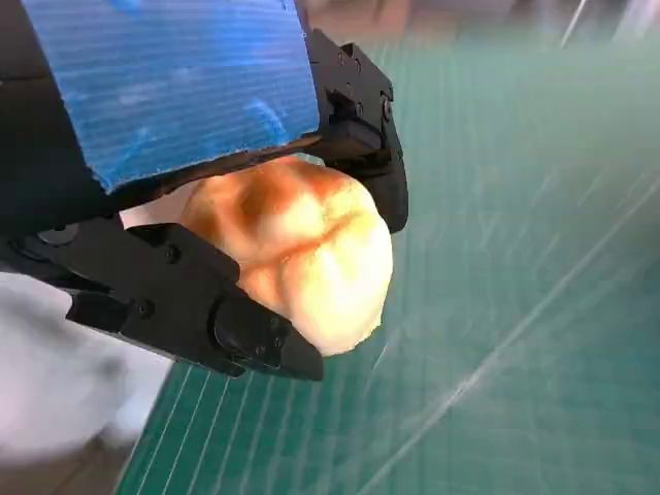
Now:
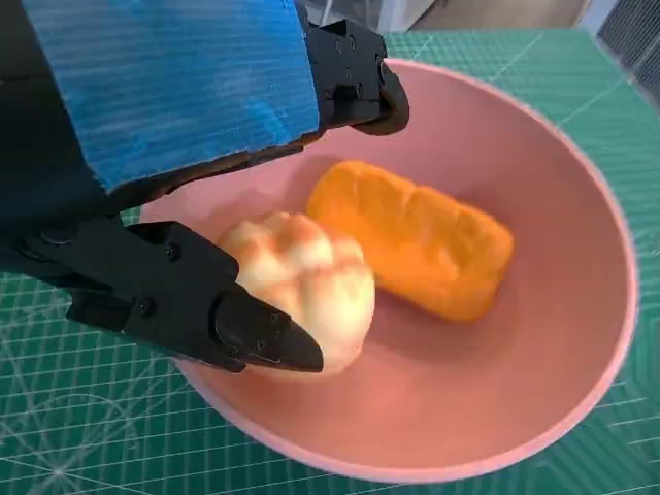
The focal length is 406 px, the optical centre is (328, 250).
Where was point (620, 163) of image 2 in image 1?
out of view
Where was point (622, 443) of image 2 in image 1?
out of view
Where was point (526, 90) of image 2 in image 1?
out of view
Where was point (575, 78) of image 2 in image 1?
out of view
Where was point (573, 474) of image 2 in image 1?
out of view
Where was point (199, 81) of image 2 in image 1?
on the gripper
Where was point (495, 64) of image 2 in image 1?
out of view
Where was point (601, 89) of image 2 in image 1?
out of view
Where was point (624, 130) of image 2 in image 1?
out of view
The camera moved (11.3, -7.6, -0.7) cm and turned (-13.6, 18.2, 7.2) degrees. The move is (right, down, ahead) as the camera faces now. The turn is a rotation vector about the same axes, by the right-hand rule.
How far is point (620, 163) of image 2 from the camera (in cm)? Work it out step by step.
Same point in image 1: out of view, so can't triangulate
Estimated depth: about 33.2 cm
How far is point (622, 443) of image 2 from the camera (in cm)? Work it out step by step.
Same point in image 1: out of view, so can't triangulate
Estimated depth: about 21.3 cm
